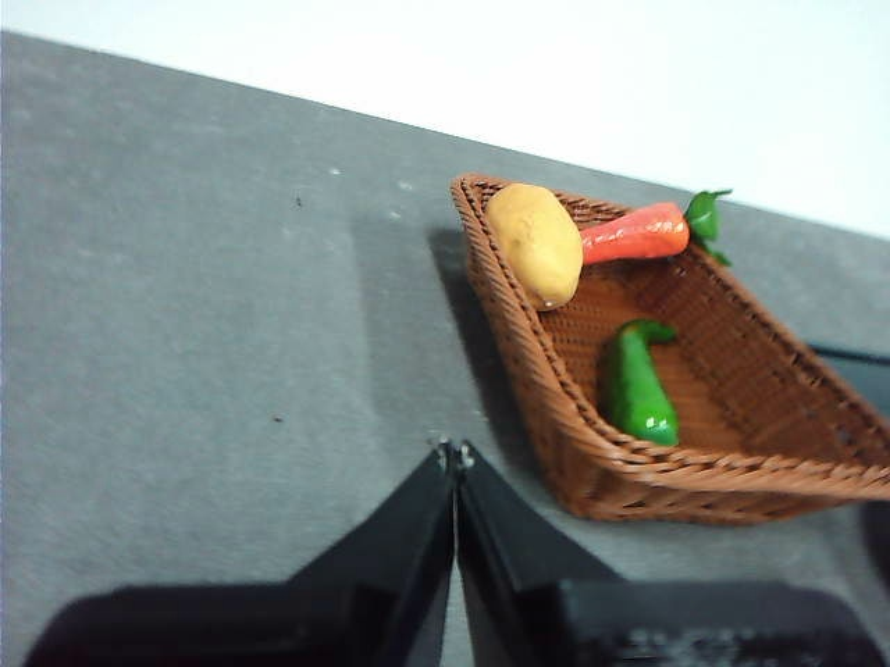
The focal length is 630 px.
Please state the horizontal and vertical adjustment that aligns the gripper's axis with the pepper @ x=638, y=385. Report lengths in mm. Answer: Right: 95 millimetres, then down: 68 millimetres
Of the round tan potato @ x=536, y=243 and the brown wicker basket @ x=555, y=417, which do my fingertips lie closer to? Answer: The brown wicker basket
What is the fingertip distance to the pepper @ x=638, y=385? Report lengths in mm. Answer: 218 millimetres
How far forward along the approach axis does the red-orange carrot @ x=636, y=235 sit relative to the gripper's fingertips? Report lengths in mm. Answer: 336 millimetres
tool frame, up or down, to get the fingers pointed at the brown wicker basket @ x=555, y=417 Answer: Down
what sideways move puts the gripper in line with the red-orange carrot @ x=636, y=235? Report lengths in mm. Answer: Right: 130 millimetres
